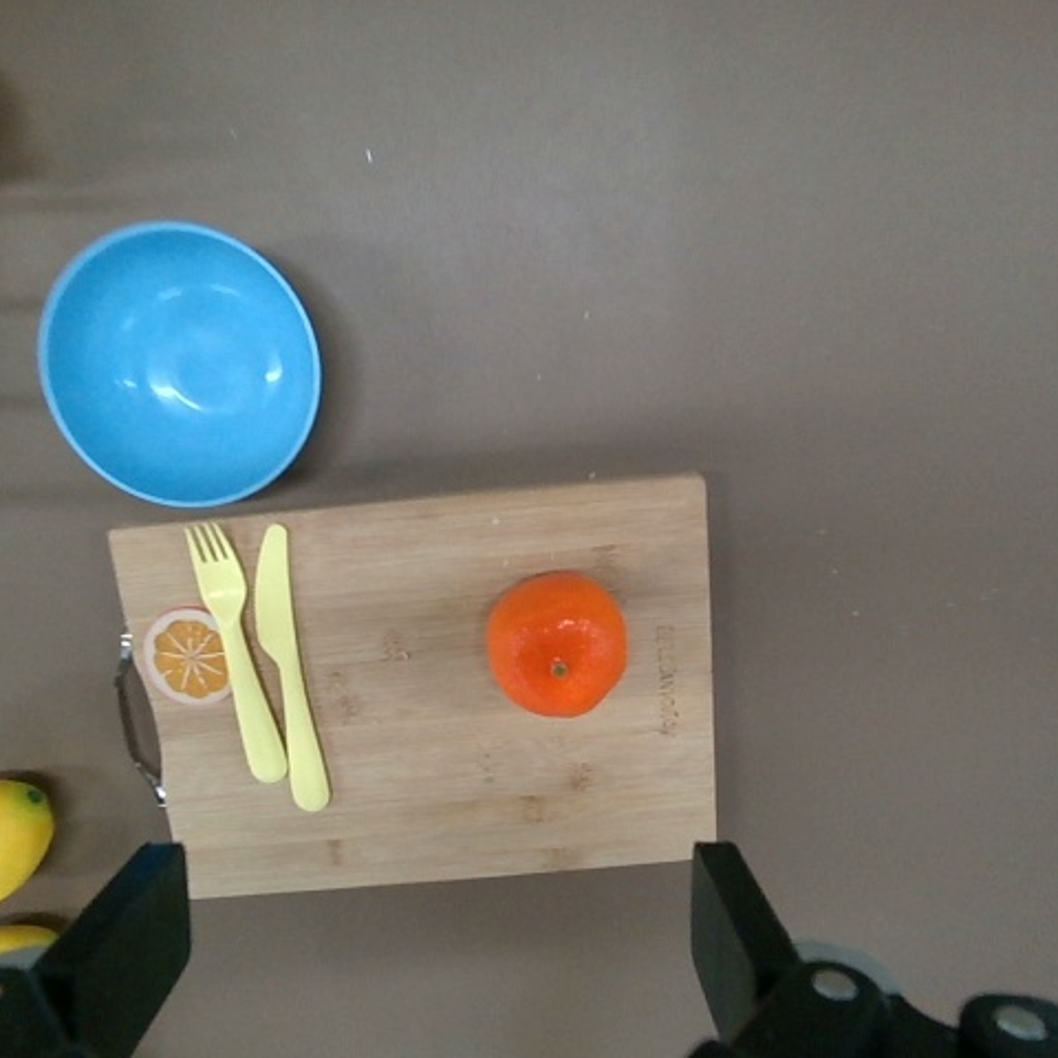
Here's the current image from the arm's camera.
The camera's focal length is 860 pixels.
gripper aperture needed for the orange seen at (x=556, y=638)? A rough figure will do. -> 7cm
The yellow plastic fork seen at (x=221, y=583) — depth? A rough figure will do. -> 47cm
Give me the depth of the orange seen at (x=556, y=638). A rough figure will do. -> 43cm
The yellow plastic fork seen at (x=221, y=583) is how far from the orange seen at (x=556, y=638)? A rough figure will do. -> 19cm
